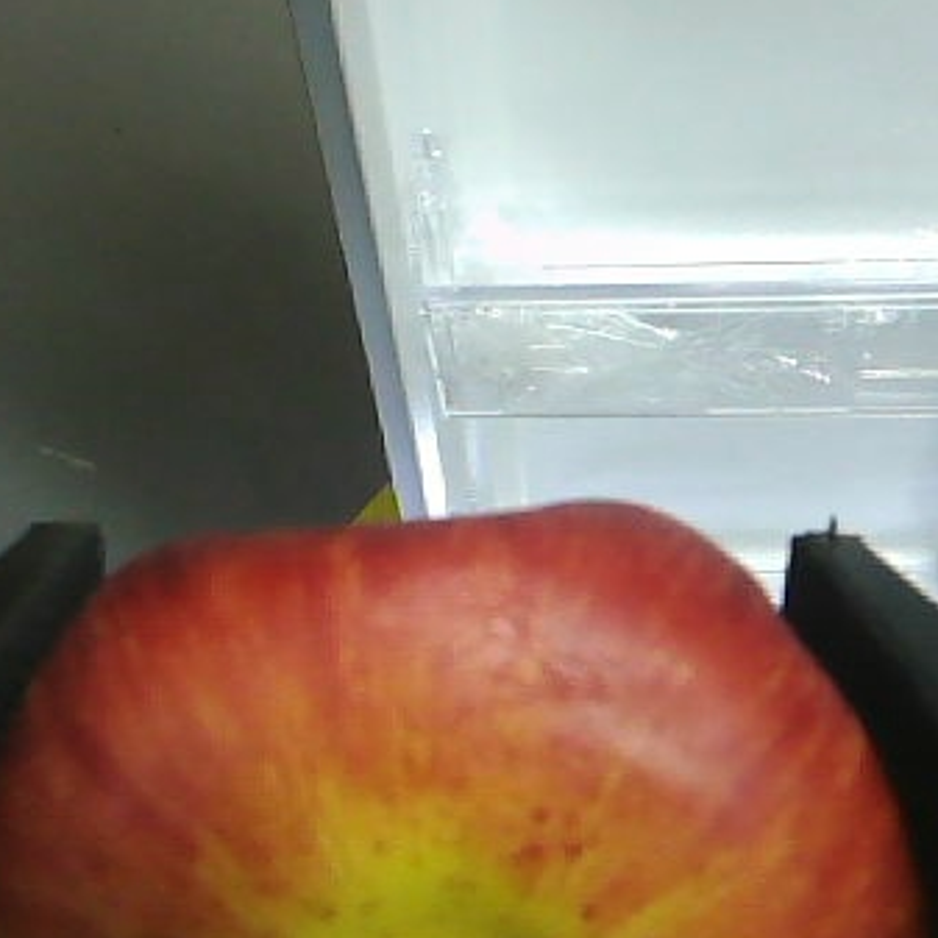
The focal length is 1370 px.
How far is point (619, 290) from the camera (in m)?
0.486
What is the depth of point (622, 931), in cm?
8.2
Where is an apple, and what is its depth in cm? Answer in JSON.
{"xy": [530, 752], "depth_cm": 8.7}
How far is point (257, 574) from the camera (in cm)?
9.5
